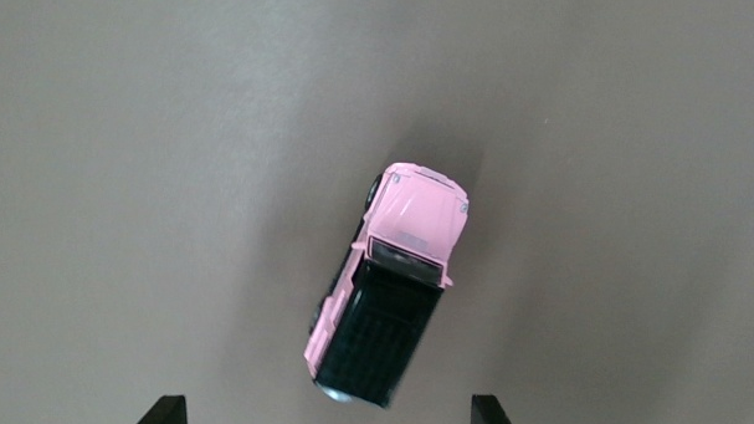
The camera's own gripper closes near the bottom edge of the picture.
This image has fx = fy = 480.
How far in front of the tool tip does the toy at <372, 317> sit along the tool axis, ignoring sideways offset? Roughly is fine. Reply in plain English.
To be level with the toy at <372, 317>, the gripper must still advance 6 cm.
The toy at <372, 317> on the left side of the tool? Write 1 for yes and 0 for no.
0
